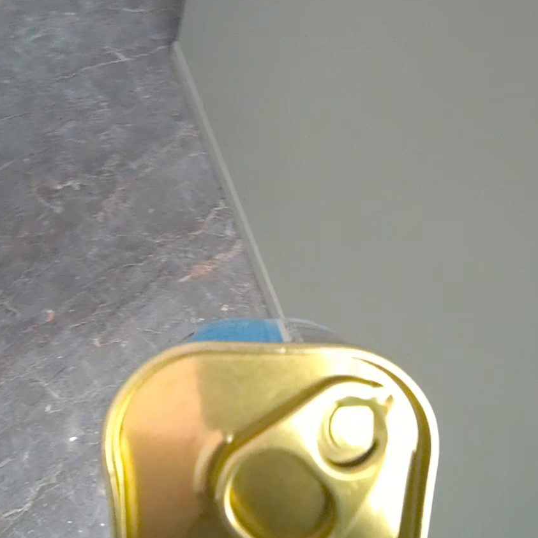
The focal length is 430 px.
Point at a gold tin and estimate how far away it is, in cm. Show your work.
Position in the image: (269, 445)
Opposite edges: (114, 531), (426, 531)
Apparent size = 426 - 114 = 312 px
Real size ~ 5.3 cm
Depth = focal length * real size / apparent size = 430 * 5.3 / 312 = 7.3 cm
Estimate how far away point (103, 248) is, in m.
0.360
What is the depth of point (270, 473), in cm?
7.1
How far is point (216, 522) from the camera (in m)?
0.070
